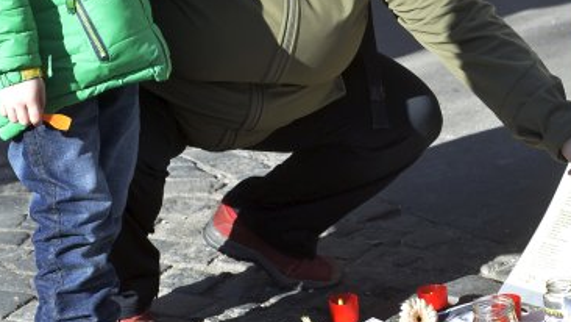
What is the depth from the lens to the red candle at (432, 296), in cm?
438.7
